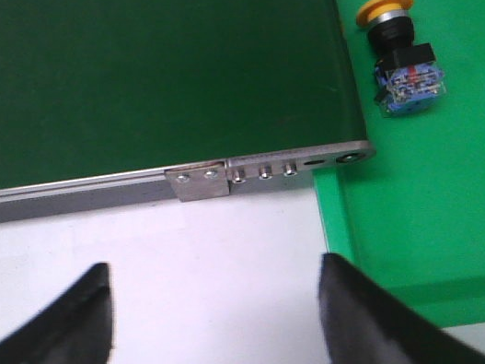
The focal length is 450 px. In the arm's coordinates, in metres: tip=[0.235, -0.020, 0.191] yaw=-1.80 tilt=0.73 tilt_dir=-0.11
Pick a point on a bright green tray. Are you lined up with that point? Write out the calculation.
Bright green tray: pixel (418, 214)
Where the gripper would land if lowered vertically: (252, 320)
Gap right in the image: about 0.110 m
Gap up in the image: about 0.061 m
Image right, in the arm's axes = (cos(yaw), sin(yaw)) = (cos(-1.80), sin(-1.80)) = (-0.227, -0.974)
Image up, in the arm's axes = (-sin(yaw), cos(yaw)) = (0.974, -0.227)
Move = gap right * image right + gap up * image up = 0.110 * (-0.227, -0.974) + 0.061 * (0.974, -0.227) = (0.034, -0.121) m
Target = tip + move = (0.235, -0.020) + (0.034, -0.121) = (0.269, -0.141) m
Length of the move = sqrt(0.034^2 + (-0.121)^2) = 0.126 m
Lined up (within 0.02 m)? 0.126 >= 0.02, so no
